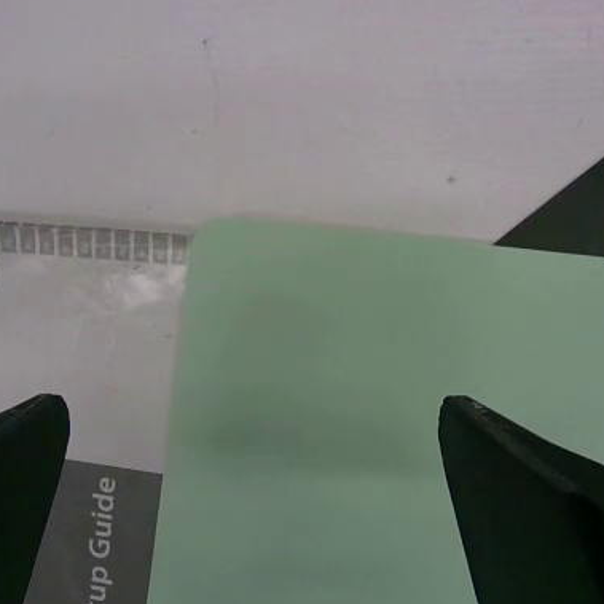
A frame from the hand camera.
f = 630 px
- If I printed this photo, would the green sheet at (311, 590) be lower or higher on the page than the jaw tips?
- In the photo, the green sheet at (311, 590) appears lower than the jaw tips.
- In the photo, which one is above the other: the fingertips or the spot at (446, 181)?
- In the photo, the spot at (446, 181) is above the fingertips.
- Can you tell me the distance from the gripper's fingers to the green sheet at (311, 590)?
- About 0.121 metres from the green sheet.
